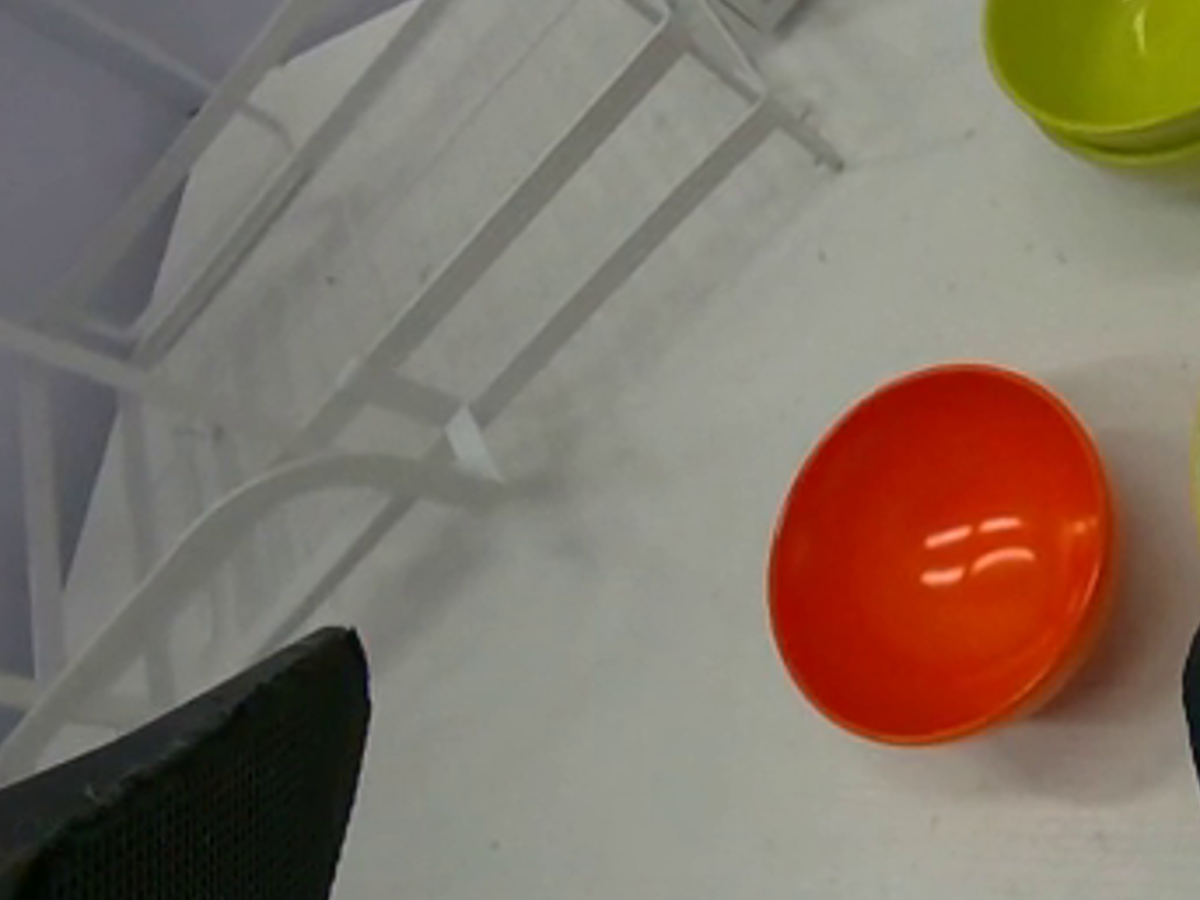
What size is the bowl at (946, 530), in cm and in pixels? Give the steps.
Physical span ≈ 10.9 cm
Opposite edges: (942, 369), (942, 740)
Apparent span = 740 - 369 = 371 px
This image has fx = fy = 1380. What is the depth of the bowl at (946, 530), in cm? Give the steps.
Depth = focal length * physical span / apparent span = 1380 * 10.9 / 371 = 40.5 cm
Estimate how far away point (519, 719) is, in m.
0.555
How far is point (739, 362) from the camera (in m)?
0.549
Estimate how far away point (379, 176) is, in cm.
78.1
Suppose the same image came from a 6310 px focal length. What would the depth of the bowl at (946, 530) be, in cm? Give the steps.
Depth = focal length * physical span / apparent span = 6310 * 10.9 / 371 = 185.4 cm
